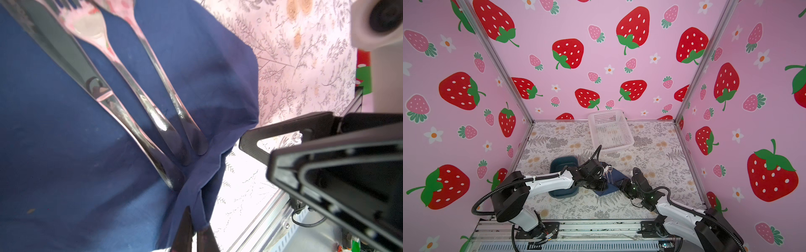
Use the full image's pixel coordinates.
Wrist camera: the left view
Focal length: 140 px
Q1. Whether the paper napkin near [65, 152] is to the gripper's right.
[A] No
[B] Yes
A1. [A] No

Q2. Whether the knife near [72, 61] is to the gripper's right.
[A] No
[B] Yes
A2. [A] No

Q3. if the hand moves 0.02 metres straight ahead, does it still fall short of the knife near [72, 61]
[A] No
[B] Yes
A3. [B] Yes

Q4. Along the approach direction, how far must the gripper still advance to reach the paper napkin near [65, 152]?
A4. 13 millimetres

